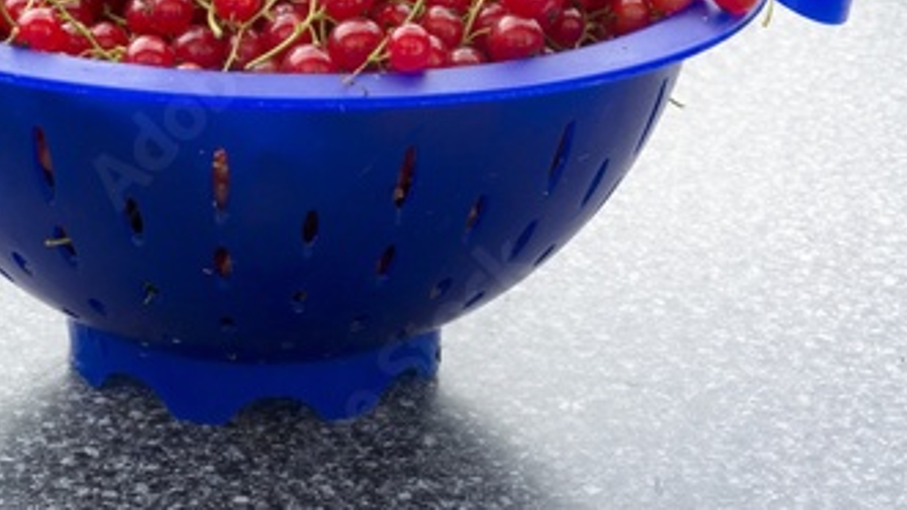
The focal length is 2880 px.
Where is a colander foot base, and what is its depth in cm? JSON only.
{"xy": [253, 379], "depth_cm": 66.6}
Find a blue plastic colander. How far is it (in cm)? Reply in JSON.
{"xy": [237, 171], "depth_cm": 60.3}
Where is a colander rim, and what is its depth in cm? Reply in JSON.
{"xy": [130, 78], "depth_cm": 59.1}
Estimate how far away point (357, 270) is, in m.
0.625
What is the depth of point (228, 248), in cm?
61.6
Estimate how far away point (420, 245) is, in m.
0.625
